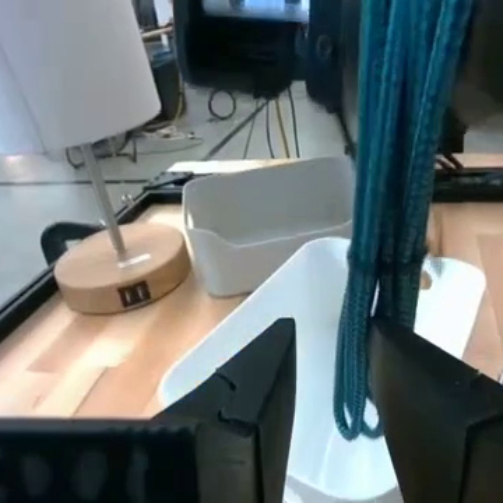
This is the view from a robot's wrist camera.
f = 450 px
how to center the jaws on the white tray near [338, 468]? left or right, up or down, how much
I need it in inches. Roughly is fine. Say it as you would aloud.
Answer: right: one inch / down: six inches
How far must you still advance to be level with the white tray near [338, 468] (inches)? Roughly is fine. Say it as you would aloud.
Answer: five inches
